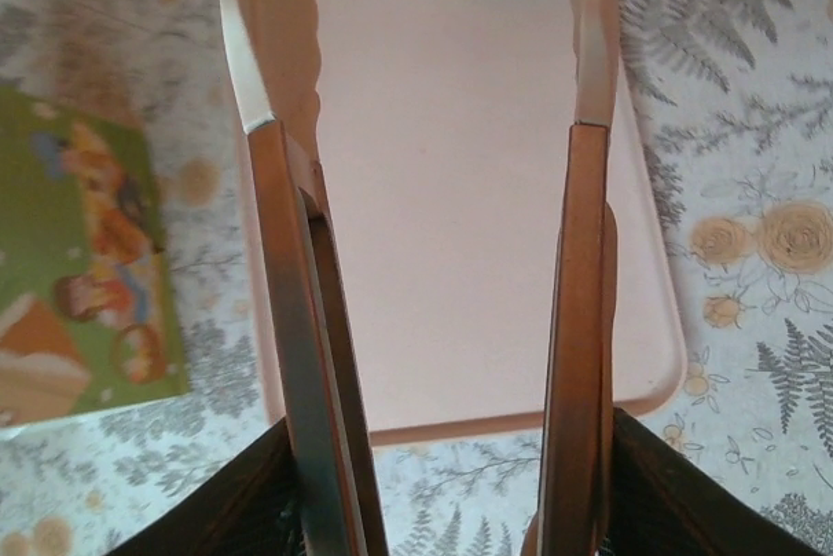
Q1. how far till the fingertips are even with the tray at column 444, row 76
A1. ~0.300 m

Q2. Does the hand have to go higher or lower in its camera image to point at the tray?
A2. up

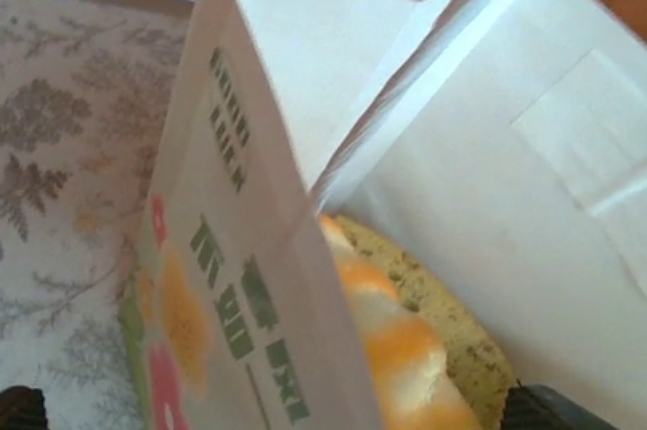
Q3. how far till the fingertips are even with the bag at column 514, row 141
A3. ~0.136 m

